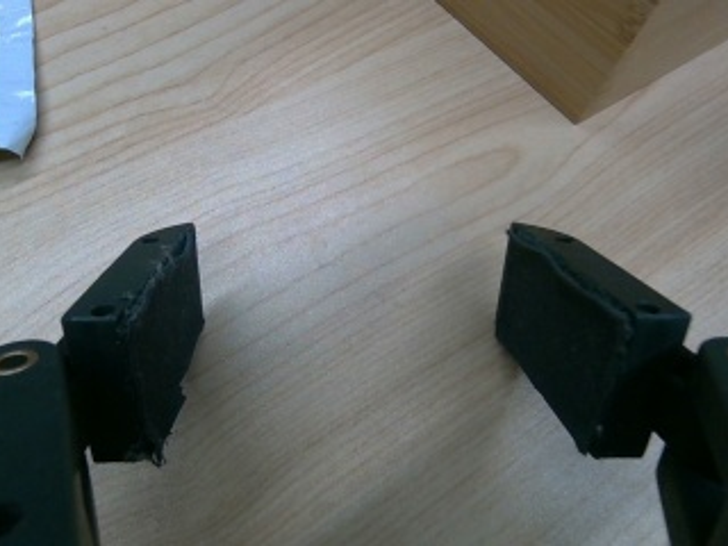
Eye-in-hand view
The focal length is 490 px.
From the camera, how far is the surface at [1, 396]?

0.044 m

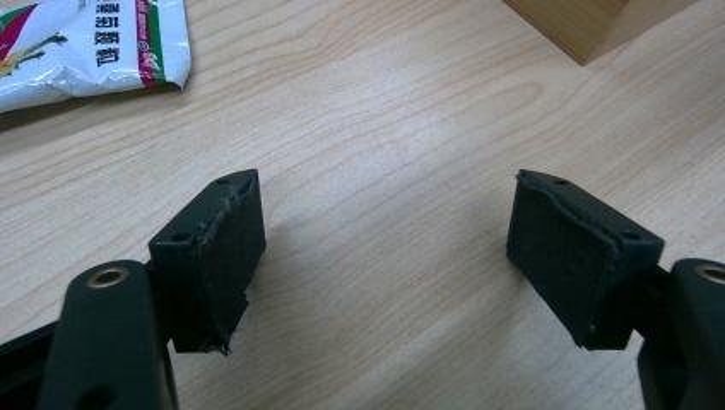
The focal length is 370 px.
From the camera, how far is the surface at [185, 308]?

0.059 m

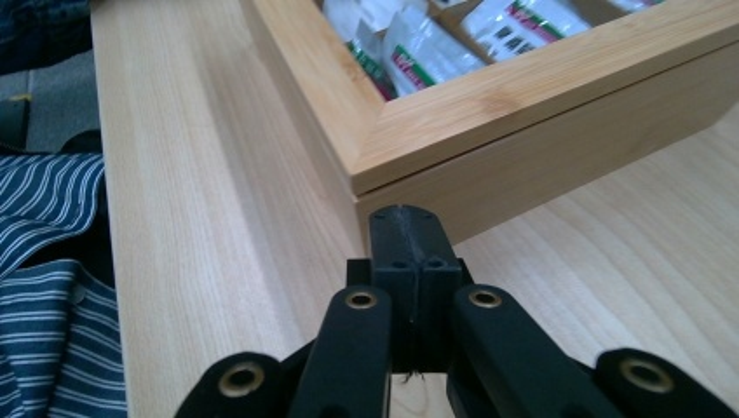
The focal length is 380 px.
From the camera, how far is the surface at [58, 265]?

0.235 m

